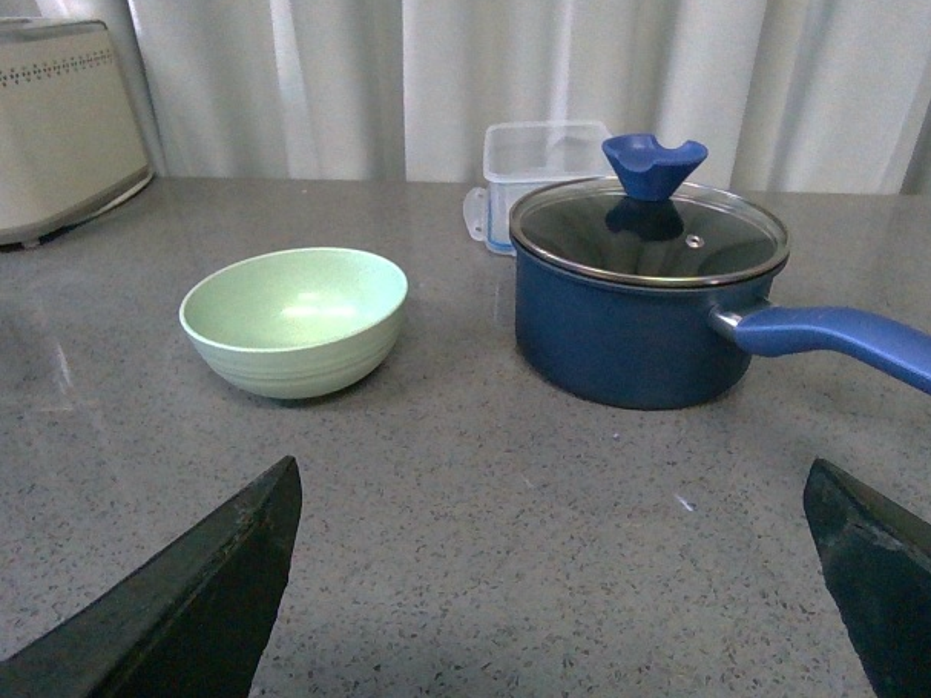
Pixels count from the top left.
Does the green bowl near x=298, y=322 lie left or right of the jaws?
left
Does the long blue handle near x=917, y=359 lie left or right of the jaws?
right
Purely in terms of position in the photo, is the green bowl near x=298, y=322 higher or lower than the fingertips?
higher
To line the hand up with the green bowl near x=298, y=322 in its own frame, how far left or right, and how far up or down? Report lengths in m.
left: 0.146 m; down: 0.138 m
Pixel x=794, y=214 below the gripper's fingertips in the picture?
no
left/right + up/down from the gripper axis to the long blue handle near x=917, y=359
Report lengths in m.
right: 0.164 m; down: 0.061 m
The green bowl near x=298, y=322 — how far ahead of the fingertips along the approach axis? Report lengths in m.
0.303 m
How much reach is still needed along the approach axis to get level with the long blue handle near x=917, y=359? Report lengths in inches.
5.2 in
